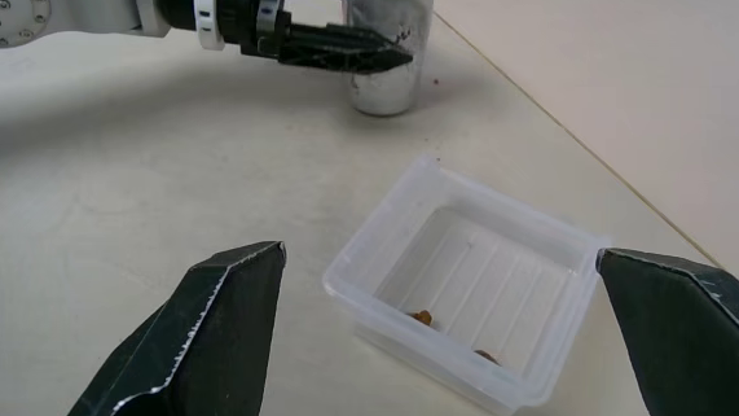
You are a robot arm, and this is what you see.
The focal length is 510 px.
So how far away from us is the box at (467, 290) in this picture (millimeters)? approximately 253 mm
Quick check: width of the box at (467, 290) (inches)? approximately 4.5 in
